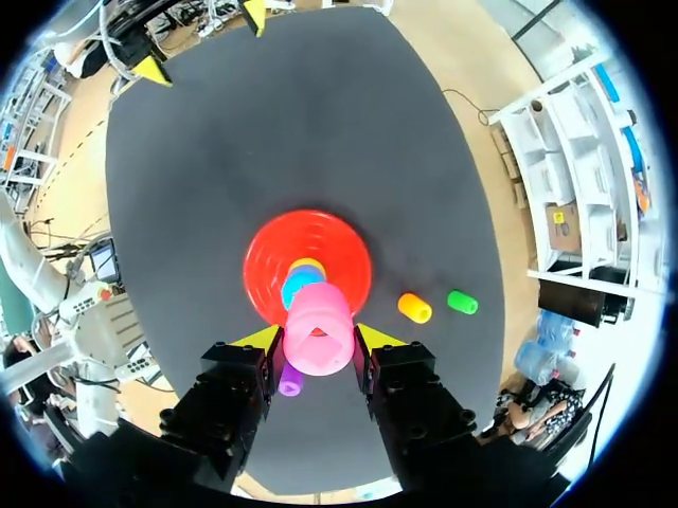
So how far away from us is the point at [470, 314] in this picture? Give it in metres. 0.323 m.
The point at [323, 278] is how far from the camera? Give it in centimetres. 22.4 cm.
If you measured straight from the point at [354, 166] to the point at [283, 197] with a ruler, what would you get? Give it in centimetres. 10.8 cm.
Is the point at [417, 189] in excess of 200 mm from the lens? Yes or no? Yes.
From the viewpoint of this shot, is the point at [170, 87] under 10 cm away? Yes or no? No.
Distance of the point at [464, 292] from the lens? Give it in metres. 0.320 m.
